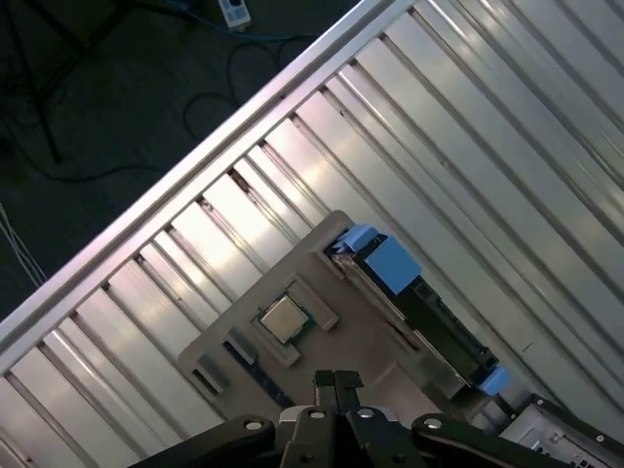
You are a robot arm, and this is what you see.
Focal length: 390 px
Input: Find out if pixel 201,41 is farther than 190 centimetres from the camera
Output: no
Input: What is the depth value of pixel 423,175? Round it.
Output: 38 centimetres
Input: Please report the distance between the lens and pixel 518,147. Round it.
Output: 38 centimetres
